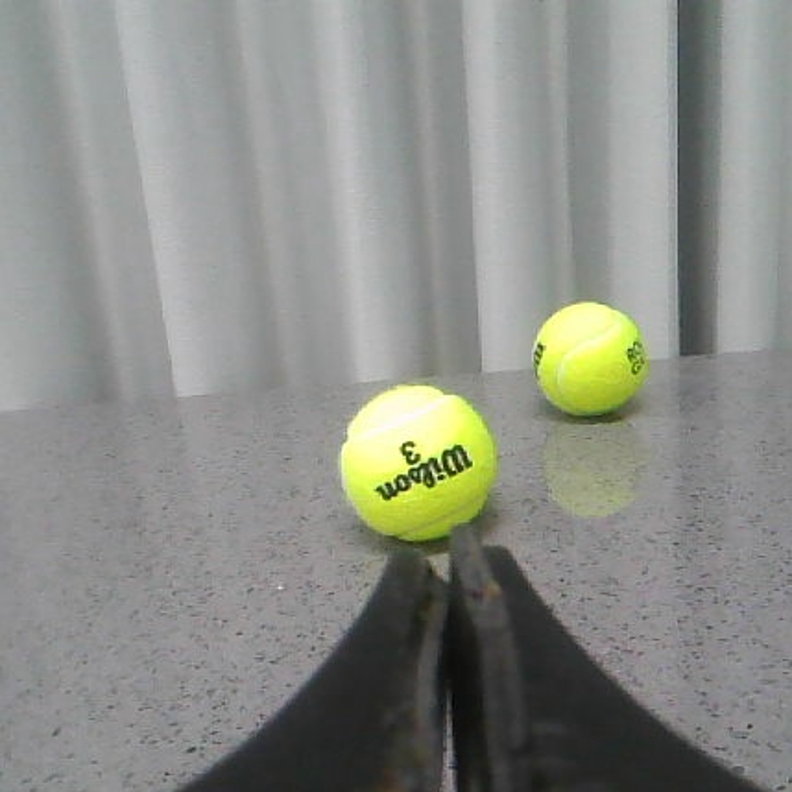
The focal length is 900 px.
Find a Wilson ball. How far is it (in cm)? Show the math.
Position in the image: (420, 464)
Endpoints: (343, 439), (492, 489)
Size in the image = √((492 - 343)² + (489 - 439)²) = 157 px
Actual size ≈ 6.8 cm
Distance = focal length × actual size / size in the image = 900 × 6.8 / 157 = 39.0 cm
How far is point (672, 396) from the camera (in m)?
0.58
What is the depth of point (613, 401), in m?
0.53
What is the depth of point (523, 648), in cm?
8.6
